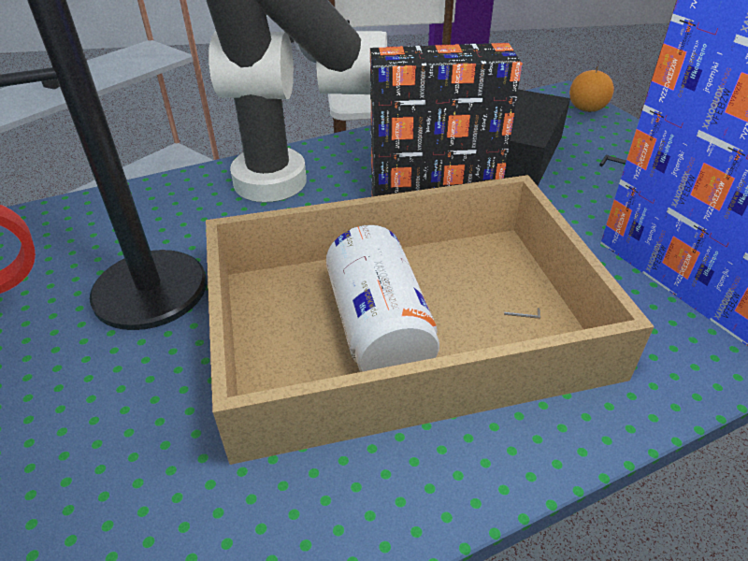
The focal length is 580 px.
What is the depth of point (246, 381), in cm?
56.0
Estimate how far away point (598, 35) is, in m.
3.41
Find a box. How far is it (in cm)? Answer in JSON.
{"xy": [440, 114], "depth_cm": 65.3}
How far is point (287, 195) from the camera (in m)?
0.79
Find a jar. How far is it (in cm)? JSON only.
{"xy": [380, 300], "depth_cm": 52.3}
